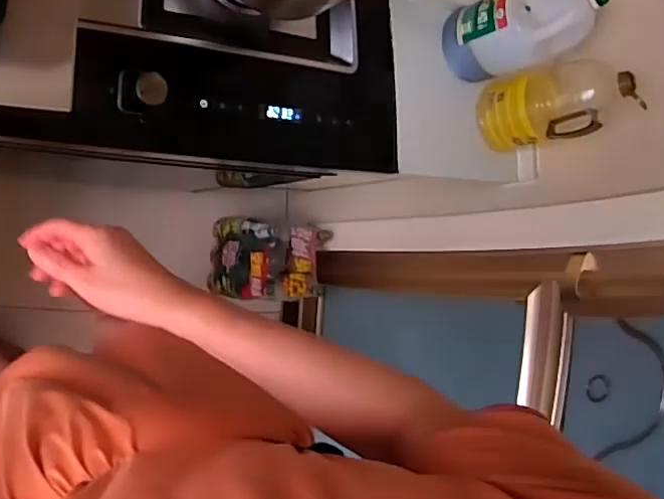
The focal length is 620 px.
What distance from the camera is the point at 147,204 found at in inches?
57.40

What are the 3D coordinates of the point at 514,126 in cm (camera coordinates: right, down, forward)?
(29.0, -16.7, 92.0)

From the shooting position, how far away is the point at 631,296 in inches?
38.17

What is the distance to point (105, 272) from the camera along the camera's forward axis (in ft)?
1.465

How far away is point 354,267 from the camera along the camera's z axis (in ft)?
5.321

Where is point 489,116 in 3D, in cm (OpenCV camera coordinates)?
(26.0, -19.2, 96.0)

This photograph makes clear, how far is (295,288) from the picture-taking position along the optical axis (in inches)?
55.71

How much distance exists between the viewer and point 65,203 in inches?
54.22

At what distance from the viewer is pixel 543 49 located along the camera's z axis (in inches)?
33.90

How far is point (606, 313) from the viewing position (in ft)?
3.238

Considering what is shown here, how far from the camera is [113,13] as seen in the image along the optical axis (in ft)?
2.081
